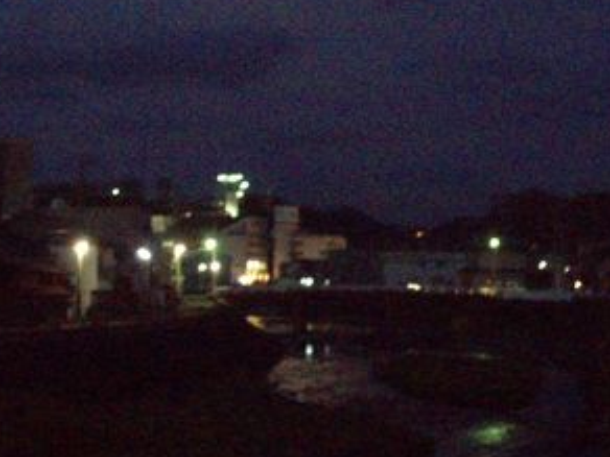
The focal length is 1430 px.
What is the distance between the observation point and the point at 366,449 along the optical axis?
36.8m

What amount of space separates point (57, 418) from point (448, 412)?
22.2 m

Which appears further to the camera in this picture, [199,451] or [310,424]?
[310,424]

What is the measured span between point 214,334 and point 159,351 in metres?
9.56

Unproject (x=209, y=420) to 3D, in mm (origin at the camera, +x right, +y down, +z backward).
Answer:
(-2573, 5204, -38763)

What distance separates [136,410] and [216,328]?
2298cm

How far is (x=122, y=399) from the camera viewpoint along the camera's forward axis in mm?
42962

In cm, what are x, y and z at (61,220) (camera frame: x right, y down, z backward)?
(-1331, -46, -7818)

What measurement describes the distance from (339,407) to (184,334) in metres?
11.0

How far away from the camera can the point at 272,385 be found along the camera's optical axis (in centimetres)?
5699

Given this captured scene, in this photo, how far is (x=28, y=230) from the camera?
70.4m

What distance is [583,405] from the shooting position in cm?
5579

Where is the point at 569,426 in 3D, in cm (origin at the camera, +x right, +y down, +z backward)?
(883, 663, -4779)

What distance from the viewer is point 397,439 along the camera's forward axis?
3969 centimetres

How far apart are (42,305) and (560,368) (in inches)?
1138

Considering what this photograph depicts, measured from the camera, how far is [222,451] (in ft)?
108

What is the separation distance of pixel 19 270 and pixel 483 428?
25387 millimetres

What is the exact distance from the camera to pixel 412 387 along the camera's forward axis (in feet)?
192

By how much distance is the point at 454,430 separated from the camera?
45808 millimetres
